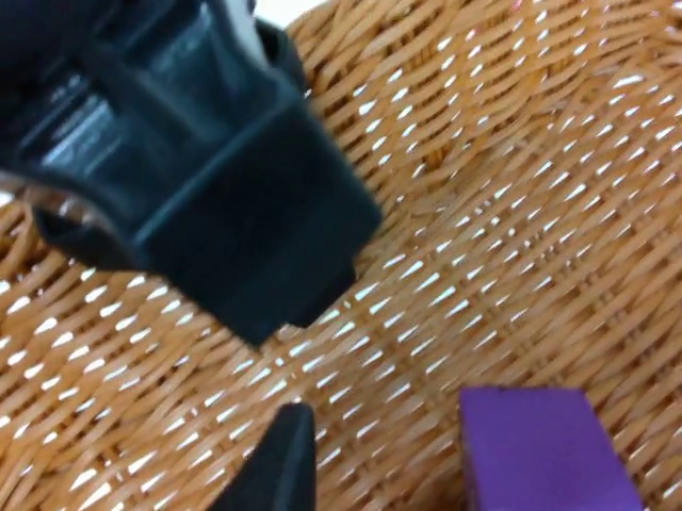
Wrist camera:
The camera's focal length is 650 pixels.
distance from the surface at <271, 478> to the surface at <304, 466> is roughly 1 cm
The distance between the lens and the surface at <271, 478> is 9 cm.
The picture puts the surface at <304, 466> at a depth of 9 cm.
